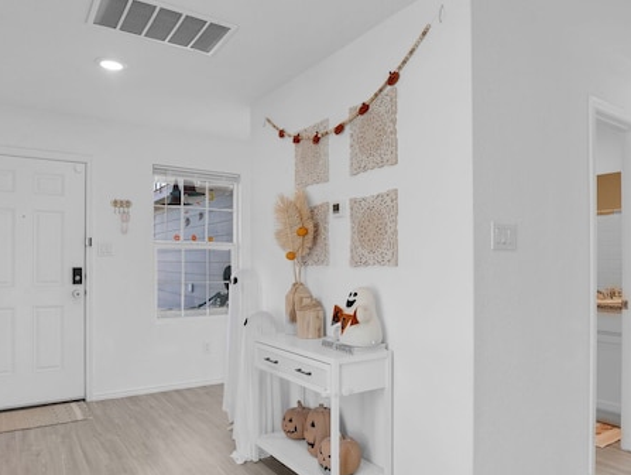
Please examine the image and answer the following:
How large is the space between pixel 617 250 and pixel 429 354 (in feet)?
8.61

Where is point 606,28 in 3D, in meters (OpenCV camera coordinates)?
(1.46, -1.04, 2.61)

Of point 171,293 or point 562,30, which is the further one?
point 171,293

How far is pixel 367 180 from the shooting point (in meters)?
2.65

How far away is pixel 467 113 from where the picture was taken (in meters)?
2.10

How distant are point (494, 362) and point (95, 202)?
3507mm

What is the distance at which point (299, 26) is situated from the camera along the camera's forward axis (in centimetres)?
267

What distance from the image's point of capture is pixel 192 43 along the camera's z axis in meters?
2.90

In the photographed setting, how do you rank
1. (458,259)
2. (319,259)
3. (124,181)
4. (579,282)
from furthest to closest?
1. (124,181)
2. (319,259)
3. (579,282)
4. (458,259)

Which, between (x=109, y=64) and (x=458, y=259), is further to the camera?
(x=109, y=64)

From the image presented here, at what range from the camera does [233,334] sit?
348cm

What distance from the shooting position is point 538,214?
2.36m

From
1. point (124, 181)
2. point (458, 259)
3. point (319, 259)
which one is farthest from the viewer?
point (124, 181)

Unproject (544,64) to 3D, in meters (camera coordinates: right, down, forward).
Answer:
(1.08, -0.81, 2.46)

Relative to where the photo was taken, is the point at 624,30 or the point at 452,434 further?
the point at 624,30

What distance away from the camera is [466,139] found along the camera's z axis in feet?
6.90

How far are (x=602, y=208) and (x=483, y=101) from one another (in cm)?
256

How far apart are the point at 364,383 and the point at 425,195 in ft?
2.95

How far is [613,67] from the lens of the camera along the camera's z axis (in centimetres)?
290

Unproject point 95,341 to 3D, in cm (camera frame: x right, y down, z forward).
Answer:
(-181, 86, 429)

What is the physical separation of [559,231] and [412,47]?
1.11m

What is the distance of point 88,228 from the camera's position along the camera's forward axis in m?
4.34

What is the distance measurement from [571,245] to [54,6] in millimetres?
2708
